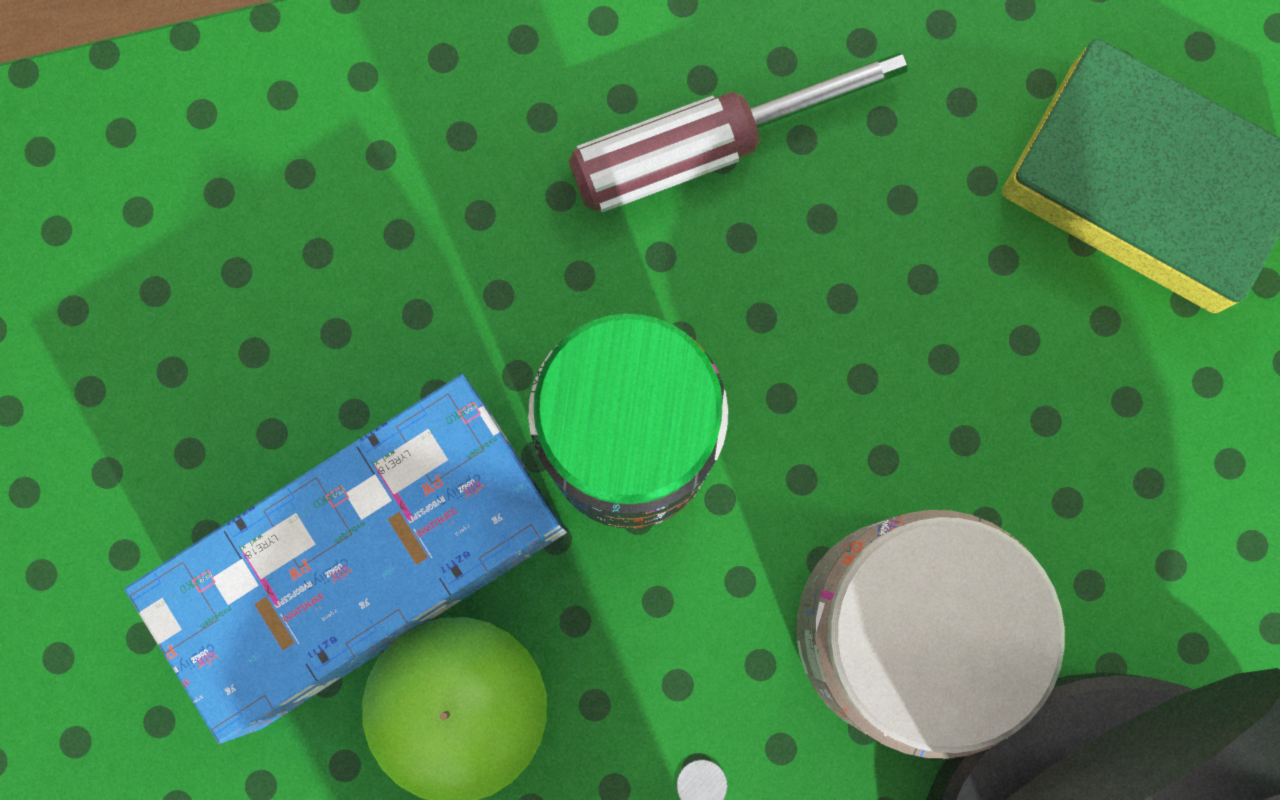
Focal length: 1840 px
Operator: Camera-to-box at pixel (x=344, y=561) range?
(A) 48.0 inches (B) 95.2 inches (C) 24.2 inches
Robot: (C)
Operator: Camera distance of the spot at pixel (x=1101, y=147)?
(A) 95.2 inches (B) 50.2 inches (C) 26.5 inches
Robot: (C)
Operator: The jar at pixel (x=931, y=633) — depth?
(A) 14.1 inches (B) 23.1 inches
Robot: (B)
